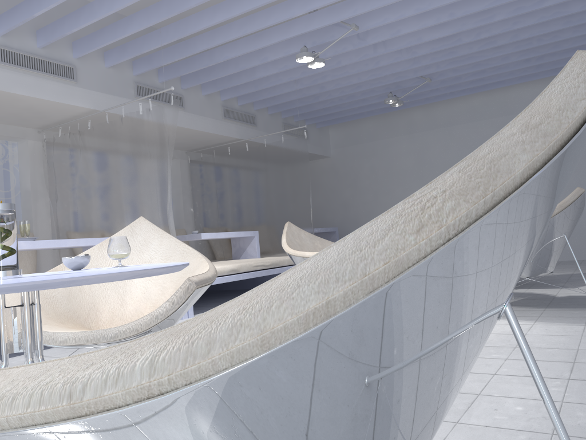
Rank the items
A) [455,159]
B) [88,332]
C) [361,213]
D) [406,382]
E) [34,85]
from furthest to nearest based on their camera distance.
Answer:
[361,213] → [455,159] → [34,85] → [88,332] → [406,382]

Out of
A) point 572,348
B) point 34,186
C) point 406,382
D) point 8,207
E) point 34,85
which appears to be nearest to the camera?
point 406,382

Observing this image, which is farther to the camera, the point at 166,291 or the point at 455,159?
the point at 455,159

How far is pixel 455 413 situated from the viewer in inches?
61.2

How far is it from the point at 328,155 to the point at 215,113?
2.92 meters

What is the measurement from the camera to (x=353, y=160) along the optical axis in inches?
343

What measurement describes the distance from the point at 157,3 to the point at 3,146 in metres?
2.48

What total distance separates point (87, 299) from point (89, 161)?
10.0 feet

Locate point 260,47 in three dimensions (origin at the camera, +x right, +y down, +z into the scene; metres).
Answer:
(-0.31, -1.66, 4.89)

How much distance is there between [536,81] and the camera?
282 inches

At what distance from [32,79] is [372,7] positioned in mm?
2979

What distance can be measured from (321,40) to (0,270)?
424cm

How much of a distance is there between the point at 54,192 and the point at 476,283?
219 inches

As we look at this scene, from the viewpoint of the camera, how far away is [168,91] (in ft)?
18.8

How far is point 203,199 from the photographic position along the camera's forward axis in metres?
7.13

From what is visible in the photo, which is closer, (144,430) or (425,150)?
(144,430)

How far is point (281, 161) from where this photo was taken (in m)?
6.41

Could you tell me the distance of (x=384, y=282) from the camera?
0.37 m

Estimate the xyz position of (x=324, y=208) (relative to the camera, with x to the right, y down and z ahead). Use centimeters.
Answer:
(55, -21, 903)

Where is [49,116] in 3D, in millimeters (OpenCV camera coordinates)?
(-2396, -1022, 4994)

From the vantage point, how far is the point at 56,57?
461 centimetres

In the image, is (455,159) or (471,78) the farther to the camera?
(455,159)

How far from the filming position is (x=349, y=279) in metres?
0.36
